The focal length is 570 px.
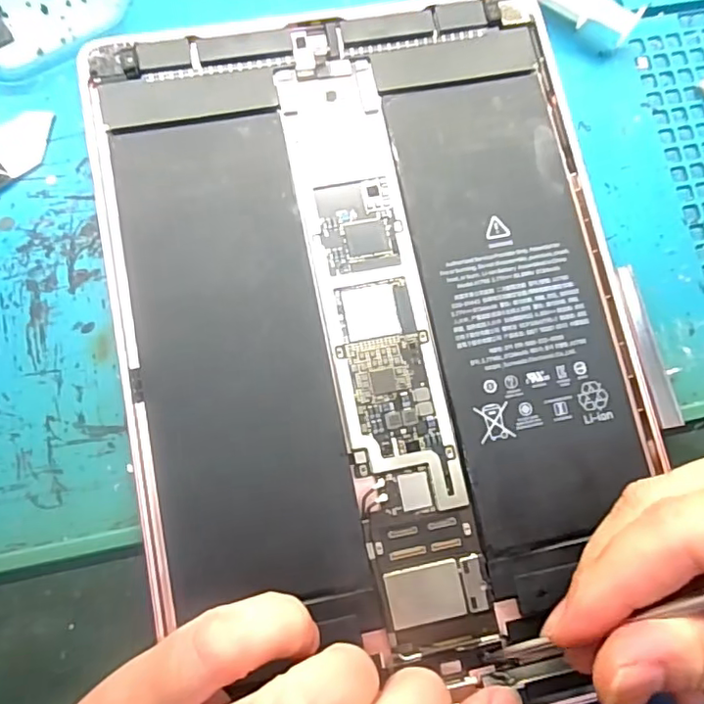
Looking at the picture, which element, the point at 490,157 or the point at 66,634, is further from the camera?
the point at 490,157

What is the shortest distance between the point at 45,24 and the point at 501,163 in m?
0.175

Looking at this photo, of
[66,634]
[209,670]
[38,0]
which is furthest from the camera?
[38,0]

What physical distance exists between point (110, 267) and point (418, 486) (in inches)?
5.01

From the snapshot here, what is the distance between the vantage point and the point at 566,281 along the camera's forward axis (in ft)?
0.674

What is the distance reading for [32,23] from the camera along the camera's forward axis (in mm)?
203

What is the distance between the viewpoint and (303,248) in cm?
19.9

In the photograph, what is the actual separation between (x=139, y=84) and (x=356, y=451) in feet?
0.501

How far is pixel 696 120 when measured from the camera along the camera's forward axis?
22.6 centimetres

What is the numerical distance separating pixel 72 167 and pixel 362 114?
107 mm

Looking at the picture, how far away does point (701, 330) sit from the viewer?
211mm

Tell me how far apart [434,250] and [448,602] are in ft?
0.390

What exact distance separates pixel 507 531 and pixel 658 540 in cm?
5.2

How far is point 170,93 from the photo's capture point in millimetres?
203

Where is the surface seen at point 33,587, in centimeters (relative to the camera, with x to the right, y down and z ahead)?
(-10.2, 7.5, 17.9)

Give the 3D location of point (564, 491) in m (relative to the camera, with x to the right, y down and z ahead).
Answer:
(0.071, 0.047, 0.193)

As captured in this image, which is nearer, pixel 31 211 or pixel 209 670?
pixel 209 670

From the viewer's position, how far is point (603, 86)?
0.734ft

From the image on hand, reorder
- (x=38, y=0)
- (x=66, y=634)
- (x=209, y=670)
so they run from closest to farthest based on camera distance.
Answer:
(x=209, y=670)
(x=66, y=634)
(x=38, y=0)

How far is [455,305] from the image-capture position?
201 mm

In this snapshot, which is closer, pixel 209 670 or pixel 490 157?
pixel 209 670

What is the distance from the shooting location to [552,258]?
0.207 meters

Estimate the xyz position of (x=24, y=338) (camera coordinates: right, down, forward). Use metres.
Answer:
(-0.111, -0.005, 0.189)
